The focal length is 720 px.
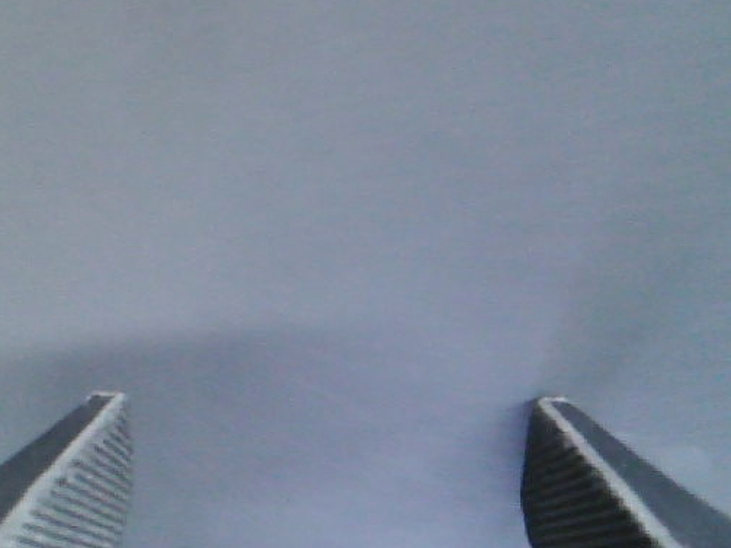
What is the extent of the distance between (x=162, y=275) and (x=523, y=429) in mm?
66

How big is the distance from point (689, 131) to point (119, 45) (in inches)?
3.29

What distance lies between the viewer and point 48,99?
11.3cm

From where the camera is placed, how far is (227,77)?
0.109 m

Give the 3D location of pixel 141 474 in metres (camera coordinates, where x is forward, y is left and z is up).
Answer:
(0.136, 0.043, -0.038)

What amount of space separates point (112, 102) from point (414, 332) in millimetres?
60

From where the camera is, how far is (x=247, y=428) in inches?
5.08

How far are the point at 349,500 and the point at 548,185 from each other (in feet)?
0.222

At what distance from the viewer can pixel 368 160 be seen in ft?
0.361

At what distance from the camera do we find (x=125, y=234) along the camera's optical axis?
11.7 centimetres

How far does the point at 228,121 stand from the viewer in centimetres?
11.2

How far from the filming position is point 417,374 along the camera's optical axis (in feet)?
0.397

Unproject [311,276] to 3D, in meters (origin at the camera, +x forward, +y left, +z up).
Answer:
(0.116, 0.009, -0.001)

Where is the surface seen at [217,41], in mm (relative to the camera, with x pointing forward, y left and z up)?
(104, 22, 34)

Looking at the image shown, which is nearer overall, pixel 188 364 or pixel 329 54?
pixel 329 54

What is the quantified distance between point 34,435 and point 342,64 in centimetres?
9.0

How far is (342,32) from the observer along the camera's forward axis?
10.4 cm

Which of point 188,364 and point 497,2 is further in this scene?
point 188,364

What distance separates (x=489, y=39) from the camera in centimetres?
10.2
